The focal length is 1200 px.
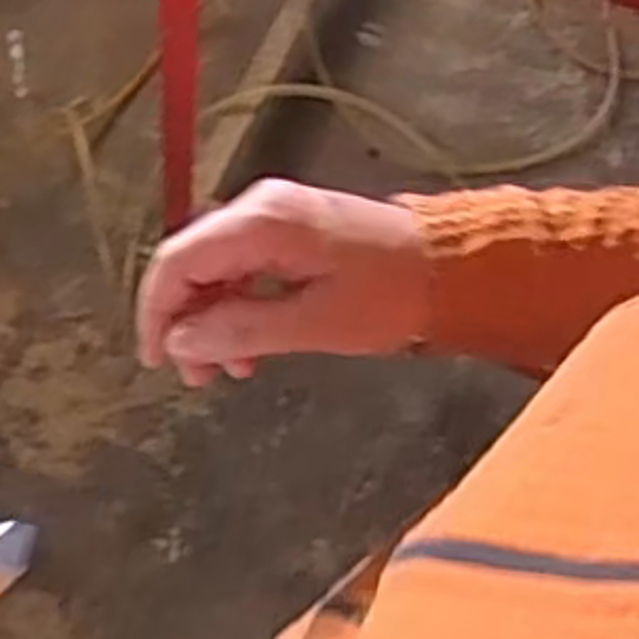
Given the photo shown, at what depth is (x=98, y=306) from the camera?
61.12 inches

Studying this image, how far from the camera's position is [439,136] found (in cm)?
165.8

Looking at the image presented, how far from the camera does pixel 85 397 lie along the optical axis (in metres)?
1.485

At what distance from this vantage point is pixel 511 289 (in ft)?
1.463

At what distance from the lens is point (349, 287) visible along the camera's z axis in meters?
0.433

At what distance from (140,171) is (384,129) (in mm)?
335

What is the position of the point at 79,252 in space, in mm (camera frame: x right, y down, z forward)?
(-318, -91, 1584)

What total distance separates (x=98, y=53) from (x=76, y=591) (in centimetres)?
74.4

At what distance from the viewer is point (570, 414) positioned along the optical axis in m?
0.327

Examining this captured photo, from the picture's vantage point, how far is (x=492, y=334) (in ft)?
1.476

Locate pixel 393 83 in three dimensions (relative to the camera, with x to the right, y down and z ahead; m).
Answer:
(0.106, -0.339, 1.692)

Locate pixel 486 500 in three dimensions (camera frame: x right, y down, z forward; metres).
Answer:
(0.043, 0.046, 0.316)

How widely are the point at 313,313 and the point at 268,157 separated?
1143 millimetres

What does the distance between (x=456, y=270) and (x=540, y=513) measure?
15.9 centimetres

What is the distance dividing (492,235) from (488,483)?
0.468 feet

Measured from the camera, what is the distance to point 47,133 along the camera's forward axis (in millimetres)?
1524

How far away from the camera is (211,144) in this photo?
5.111 feet
